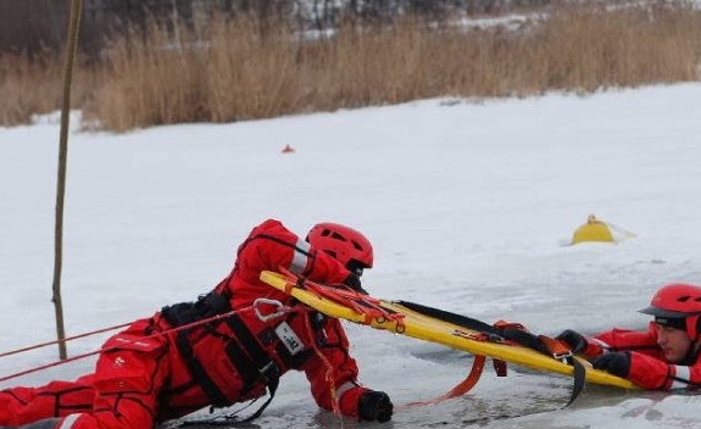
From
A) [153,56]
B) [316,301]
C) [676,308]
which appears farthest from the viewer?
[153,56]

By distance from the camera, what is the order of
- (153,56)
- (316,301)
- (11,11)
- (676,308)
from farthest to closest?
(11,11) → (153,56) → (676,308) → (316,301)

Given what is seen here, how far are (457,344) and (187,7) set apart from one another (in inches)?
1250

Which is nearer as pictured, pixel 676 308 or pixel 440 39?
pixel 676 308

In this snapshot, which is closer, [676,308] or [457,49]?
[676,308]

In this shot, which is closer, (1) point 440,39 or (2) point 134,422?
(2) point 134,422

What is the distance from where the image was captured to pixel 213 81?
16.4m

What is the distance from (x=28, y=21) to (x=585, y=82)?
26.4 meters

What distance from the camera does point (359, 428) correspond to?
4878mm

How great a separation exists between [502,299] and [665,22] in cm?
1357

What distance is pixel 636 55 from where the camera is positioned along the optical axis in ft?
56.2

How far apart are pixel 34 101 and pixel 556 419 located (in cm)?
1817

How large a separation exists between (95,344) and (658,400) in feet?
9.23

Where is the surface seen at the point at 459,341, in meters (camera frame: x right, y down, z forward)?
(0.40, 0.47, 4.72)

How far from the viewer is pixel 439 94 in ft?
57.9

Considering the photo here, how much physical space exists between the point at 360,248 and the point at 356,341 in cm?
134

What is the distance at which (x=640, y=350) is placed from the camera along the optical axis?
5.89 m

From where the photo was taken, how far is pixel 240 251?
4973mm

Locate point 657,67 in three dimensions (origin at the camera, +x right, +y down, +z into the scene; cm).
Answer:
(415, -198, 1718)

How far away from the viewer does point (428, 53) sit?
58.4 ft

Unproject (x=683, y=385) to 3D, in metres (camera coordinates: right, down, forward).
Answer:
(1.39, 0.71, 5.29)

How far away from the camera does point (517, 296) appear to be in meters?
6.97

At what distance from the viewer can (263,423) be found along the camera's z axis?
5.07 metres
